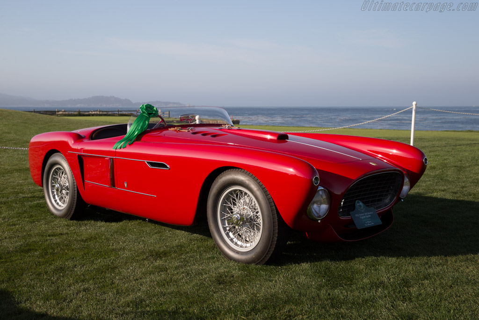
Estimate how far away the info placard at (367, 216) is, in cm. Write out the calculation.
Edge pixels: (357, 200), (370, 227)
Actual size ≈ 24.6 cm
Size in pixels = √((370 − 357)² + (227 − 200)²) = 30 px
Focal length ≈ 380 px
Depth = focal length × actual size / size in pixels = 380 × 24.6 / 30 = 311.6 cm
